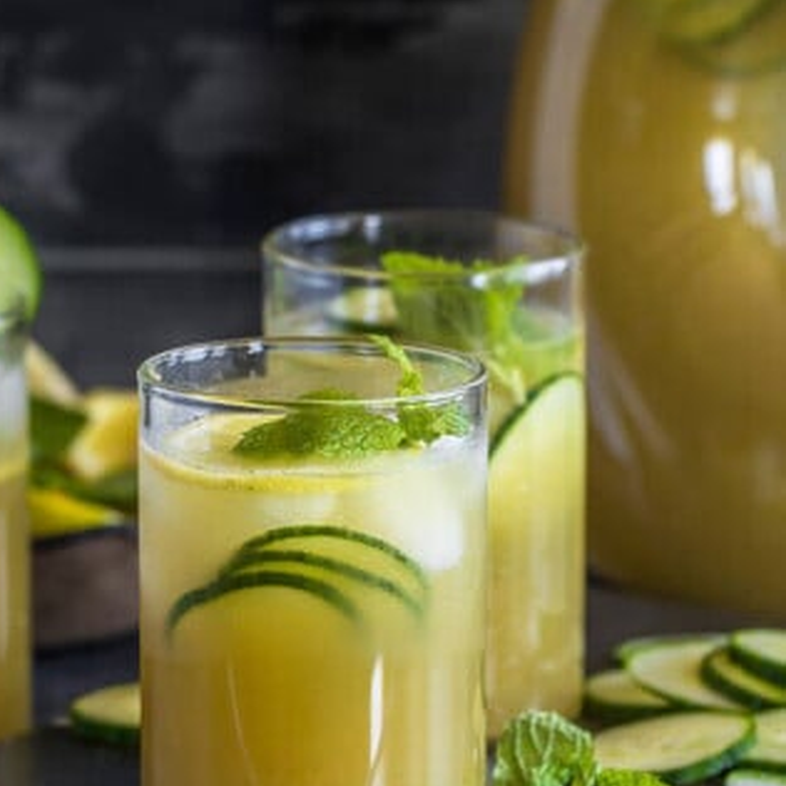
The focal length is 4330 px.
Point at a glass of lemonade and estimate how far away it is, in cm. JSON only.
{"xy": [314, 623], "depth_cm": 83.5}
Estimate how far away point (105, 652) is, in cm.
109.5
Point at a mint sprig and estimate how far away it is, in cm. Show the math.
Location: (356, 421)
Edges: (235, 443), (458, 404)
Apparent size = √((458 - 235)² + (443 - 404)²) = 226 px
Physical size ≈ 4.4 cm
Depth = focal length · physical size / apparent size = 4330 · 4.4 / 226 = 84.3 cm
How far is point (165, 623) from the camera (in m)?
0.852
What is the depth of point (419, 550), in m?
0.841
